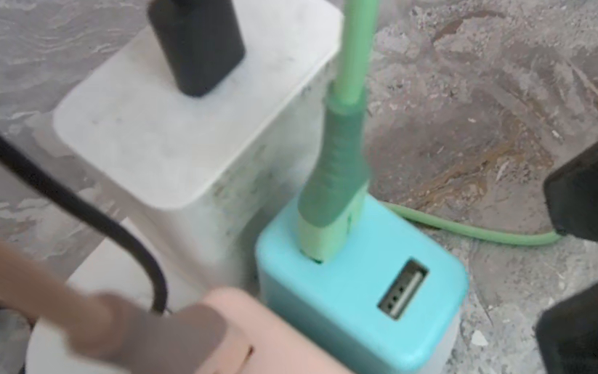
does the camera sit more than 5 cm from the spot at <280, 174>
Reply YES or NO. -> YES.
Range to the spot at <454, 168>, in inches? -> It's about 7.5 in away.
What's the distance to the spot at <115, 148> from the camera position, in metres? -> The depth is 0.097 m.
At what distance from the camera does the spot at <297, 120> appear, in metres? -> Depth: 0.104 m.
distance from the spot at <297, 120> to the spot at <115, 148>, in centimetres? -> The distance is about 3.3 cm.
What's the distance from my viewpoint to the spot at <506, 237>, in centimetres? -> I'd estimate 17.3 cm.
